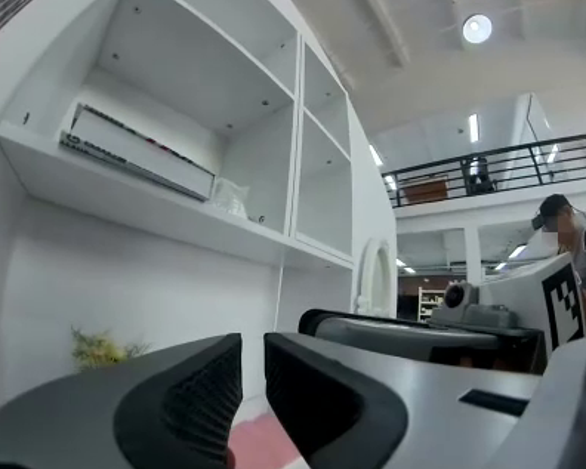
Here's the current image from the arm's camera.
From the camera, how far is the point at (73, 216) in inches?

10.9

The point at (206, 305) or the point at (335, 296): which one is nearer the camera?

point at (206, 305)

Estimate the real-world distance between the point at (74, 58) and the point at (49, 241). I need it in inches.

11.8

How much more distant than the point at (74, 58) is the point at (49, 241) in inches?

3.0

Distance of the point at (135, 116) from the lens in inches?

14.5

